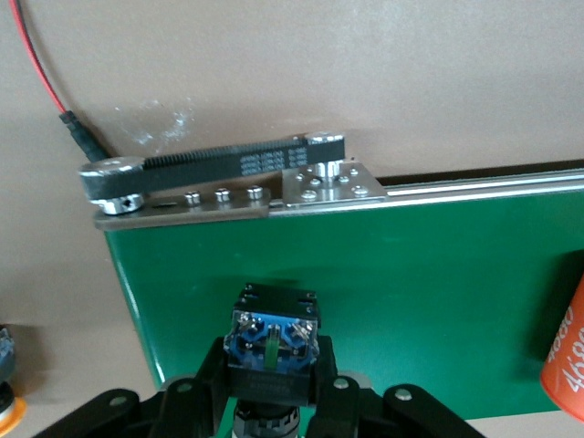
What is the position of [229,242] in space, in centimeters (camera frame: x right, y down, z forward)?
(-3.0, 0.9, 16.5)

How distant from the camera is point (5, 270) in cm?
23.9

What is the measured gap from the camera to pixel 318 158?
181 mm

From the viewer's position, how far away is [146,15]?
0.184 meters

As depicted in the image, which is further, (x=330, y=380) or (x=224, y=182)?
(x=224, y=182)

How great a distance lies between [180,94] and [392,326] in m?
0.175

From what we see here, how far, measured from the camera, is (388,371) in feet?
0.657

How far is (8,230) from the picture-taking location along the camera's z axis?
22.8 centimetres

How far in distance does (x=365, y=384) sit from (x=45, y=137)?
0.225m

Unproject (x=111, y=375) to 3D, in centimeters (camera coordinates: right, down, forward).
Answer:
(-14.7, 12.2, 28.1)

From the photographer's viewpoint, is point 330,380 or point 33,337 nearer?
point 330,380

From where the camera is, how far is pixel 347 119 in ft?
0.695

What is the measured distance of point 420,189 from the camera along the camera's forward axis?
0.563 ft

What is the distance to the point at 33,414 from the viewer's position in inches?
11.49

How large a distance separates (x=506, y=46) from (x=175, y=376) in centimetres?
26.5

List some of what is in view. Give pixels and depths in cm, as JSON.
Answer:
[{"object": "small black-and-blue push-button switch", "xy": [271, 339], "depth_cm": 13.3}]

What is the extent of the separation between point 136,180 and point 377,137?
14.0 centimetres

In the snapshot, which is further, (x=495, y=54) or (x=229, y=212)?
(x=495, y=54)
